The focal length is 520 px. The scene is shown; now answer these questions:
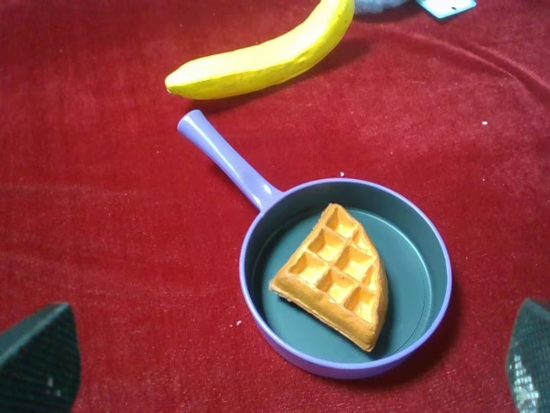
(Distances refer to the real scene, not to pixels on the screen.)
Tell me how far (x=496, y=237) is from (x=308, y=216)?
14.6 cm

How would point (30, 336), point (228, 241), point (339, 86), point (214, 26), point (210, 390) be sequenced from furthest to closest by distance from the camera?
point (214, 26) → point (339, 86) → point (228, 241) → point (210, 390) → point (30, 336)

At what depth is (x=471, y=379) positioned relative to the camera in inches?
13.72

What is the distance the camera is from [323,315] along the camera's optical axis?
34.7cm

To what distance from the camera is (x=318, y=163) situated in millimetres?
449

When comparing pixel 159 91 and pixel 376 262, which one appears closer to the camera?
pixel 376 262

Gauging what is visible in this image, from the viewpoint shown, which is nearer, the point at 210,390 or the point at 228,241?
the point at 210,390

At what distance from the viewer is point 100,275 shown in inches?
15.63

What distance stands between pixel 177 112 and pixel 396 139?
7.93 inches

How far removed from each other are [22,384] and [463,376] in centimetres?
31.9

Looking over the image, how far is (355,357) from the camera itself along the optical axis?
35.1cm

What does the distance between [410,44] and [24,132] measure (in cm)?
37.7

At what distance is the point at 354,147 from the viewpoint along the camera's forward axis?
1.499 ft

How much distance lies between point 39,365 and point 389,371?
294mm

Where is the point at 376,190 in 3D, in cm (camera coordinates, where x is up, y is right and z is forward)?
(1.4, 7.3, 39.1)

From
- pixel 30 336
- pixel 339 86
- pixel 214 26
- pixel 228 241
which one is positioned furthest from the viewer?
pixel 214 26

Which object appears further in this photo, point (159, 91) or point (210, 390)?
point (159, 91)

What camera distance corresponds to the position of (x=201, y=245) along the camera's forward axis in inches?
16.09

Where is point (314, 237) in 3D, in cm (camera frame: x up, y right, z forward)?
(-2.0, 2.5, 36.4)

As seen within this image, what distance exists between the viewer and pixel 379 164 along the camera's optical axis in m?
0.45

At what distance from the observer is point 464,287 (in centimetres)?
38.4

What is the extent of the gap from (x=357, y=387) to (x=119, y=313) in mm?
176

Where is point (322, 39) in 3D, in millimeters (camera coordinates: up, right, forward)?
(158, 40, 485)
